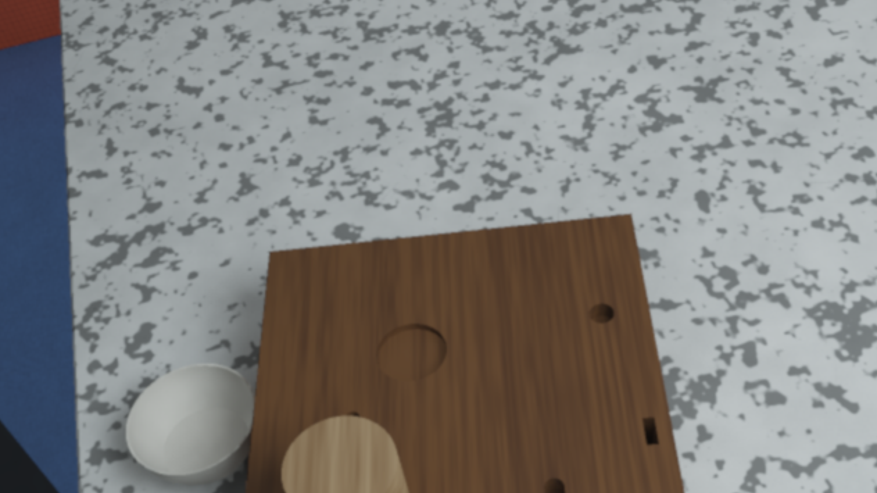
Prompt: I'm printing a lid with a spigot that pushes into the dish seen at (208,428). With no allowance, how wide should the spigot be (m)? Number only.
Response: 0.060

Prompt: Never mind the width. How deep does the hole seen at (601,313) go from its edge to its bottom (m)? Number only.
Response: 0.009

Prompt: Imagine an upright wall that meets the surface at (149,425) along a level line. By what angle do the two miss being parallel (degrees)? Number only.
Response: 22

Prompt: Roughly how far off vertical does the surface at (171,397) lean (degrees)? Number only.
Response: 21

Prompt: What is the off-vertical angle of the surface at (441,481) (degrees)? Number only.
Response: 90

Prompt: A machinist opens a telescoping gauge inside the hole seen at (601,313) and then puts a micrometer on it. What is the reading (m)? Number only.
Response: 0.011

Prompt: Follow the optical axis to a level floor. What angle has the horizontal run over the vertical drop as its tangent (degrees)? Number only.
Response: 43

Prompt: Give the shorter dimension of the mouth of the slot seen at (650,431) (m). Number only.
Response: 0.005

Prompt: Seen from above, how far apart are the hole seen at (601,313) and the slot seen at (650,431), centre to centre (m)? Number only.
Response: 0.065

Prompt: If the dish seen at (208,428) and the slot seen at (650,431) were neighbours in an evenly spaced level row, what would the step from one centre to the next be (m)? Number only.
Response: 0.212

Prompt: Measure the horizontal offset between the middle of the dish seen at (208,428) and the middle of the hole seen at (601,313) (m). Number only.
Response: 0.195

